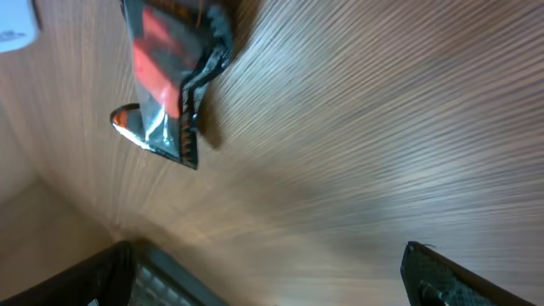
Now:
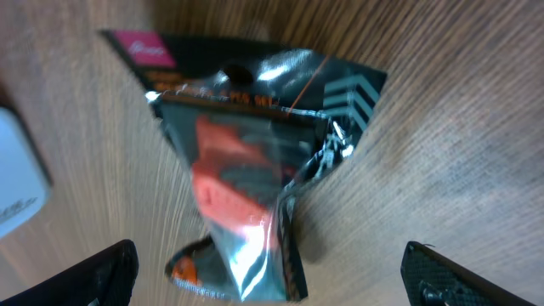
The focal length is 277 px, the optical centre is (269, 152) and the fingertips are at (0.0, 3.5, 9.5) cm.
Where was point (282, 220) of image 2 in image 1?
[186, 99]
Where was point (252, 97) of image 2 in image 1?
[176, 5]
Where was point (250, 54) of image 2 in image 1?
out of view
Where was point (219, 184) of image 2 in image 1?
[148, 58]
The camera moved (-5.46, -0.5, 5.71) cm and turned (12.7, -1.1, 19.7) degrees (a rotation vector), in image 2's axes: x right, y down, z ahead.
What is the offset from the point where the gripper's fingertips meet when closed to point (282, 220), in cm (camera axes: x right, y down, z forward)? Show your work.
In image 1: (186, 99)
Lens distortion: small
With the camera's turn undone = (186, 99) rotated by (-12.7, 1.1, -19.7) degrees = (190, 190)
Disparity in x = 190 - 282 = -92 px
Pixels from centre = 190 - 269 = -79 px
Depth = (focal length × move right - pixels from centre × move ahead) / disparity = (277 × (-5.46) - (-79) × 5.71) / (-92) = (-1512.42 - (-451.09)) / (-92) = -1061.33 / (-92) = 11.5 cm
Right of the camera = (x - centre x) × depth / focal length = (282 - 269) × 11.5 / 277 = 0.5 cm
Down from the camera = (y - centre y) × depth / focal length = (220 - 152) × 11.5 / 277 = 2.8 cm
Offset = (right, down, depth) - fingertips = (0.5, 2.8, 11.5) - (0.0, 3.5, 9.5) = (0.5, -0.7, 2.0) cm
Is that point where the fingertips would close? no
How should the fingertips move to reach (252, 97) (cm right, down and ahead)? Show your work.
In image 1: (176, 5)
Lens distortion: small
With the camera's turn undone = (176, 5) rotated by (-12.7, 1.1, -19.7) degrees = (158, 111)
Disparity in x = 158 - 252 = -94 px
Pixels from centre = 158 - 269 = -111 px
Depth = (focal length × move right - pixels from centre × move ahead) / disparity = (277 × (-5.46) - (-111) × 5.71) / (-94) = (-1512.42 - (-633.81)) / (-94) = -878.61 / (-94) = 9.3 cm
Right of the camera = (x - centre x) × depth / focal length = (252 - 269) × 9.3 / 277 = -0.6 cm
Down from the camera = (y - centre y) × depth / focal length = (97 - 152) × 9.3 / 277 = -1.8 cm
Offset = (right, down, depth) - fingertips = (-0.6, -1.8, 9.3) - (0.0, 3.5, 9.5) = (-0.6, -5.3, -0.2) cm
Is that point where the fingertips would close? no
